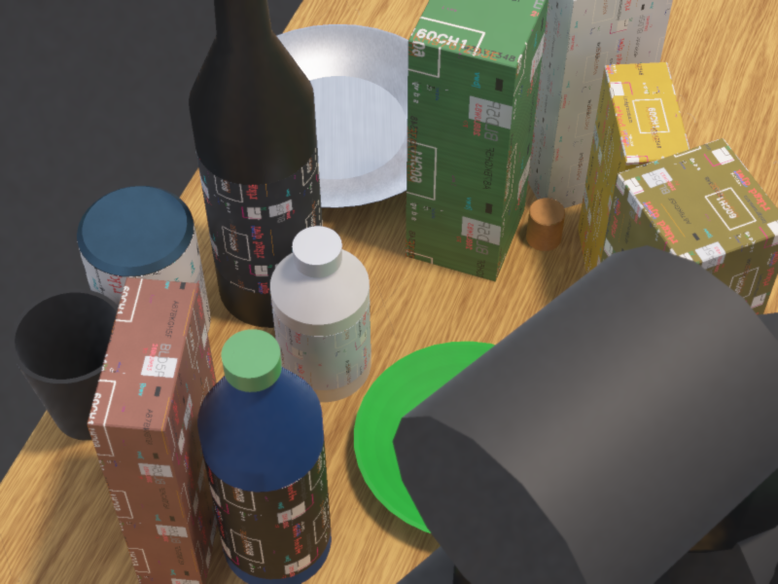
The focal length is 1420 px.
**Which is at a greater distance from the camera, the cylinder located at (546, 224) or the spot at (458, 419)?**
the cylinder located at (546, 224)

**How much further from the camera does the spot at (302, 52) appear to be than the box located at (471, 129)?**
about 234mm

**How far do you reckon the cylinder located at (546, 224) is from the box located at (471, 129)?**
about 133mm

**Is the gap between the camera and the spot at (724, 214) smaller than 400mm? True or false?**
false

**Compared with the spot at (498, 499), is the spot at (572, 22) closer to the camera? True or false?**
false

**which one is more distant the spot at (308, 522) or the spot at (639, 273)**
the spot at (308, 522)

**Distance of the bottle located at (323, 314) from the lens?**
about 876mm

